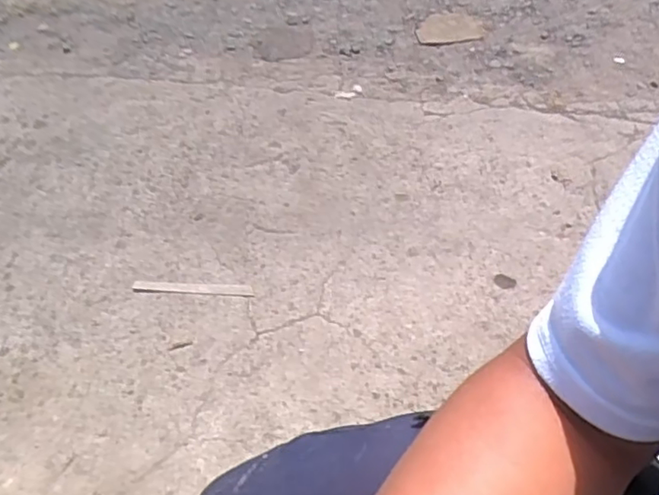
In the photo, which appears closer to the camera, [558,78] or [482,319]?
[482,319]

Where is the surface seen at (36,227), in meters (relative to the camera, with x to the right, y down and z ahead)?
(-0.528, -0.036, 1.045)

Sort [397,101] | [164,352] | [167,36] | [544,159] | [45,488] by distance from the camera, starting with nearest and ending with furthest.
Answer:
[45,488], [164,352], [544,159], [397,101], [167,36]

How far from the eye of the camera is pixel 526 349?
319mm

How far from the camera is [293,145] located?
3.744ft

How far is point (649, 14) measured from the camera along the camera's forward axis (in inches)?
57.71

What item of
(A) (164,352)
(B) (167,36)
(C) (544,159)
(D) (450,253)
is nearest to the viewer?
(A) (164,352)

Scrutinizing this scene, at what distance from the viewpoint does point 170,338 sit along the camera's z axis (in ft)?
2.929

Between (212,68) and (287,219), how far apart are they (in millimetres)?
516

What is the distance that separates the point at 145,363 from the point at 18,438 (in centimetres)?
19.1

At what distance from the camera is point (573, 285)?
0.288m

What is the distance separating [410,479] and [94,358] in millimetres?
707

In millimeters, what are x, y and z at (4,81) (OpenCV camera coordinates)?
(-749, -381, 1338)

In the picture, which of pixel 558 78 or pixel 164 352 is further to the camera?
pixel 558 78

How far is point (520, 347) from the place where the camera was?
328 mm

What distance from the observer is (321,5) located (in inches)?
62.52

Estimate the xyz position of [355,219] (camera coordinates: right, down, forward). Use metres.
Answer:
(0.046, -0.049, 1.027)

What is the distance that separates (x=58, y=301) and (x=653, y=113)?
1.184m

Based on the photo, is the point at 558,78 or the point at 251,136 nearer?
the point at 251,136

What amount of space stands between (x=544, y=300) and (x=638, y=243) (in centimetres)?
69.6

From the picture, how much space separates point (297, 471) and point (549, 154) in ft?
2.922

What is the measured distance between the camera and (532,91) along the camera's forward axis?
127.6cm

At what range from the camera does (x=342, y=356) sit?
0.865 metres
